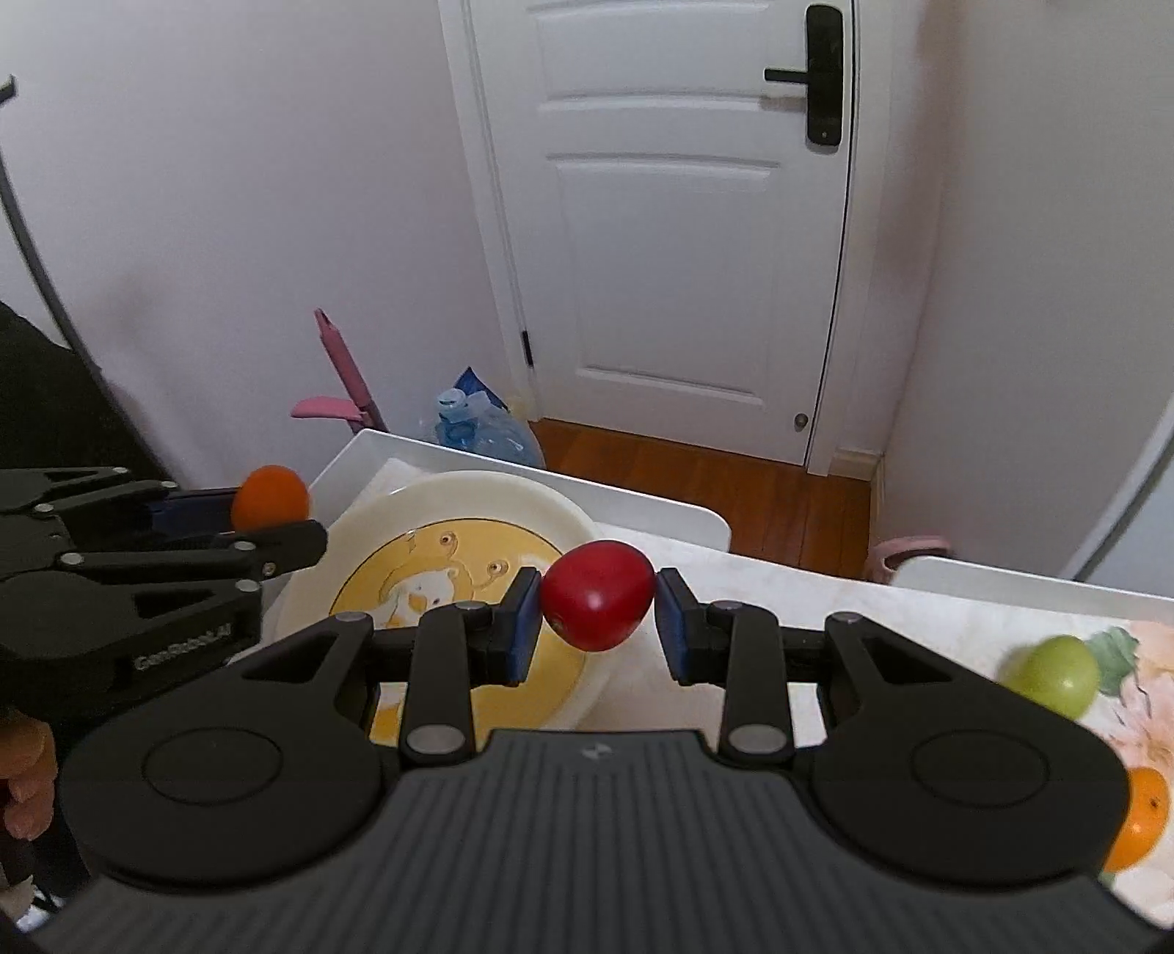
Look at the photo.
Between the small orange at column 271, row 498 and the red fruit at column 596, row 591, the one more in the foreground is the red fruit.
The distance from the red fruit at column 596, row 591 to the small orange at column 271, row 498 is 13.1 cm.
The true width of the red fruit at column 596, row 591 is 2.6 cm.
